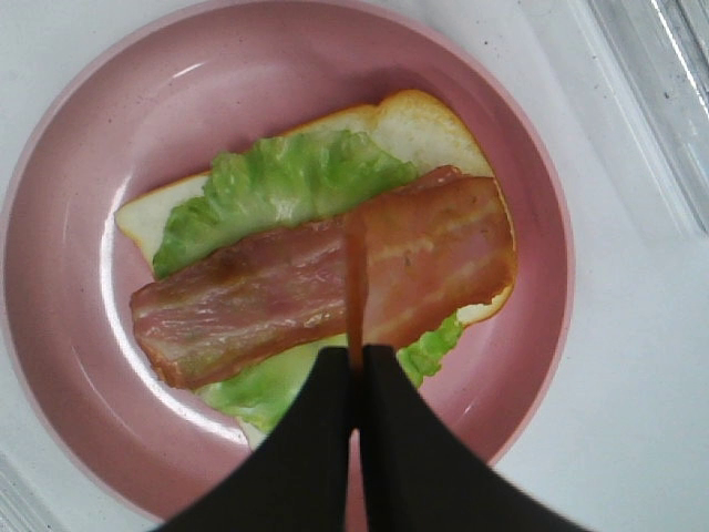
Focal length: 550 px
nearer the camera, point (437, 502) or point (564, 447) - point (437, 502)
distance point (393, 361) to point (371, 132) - 11 cm
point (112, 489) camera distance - 20 cm
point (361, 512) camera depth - 22 cm
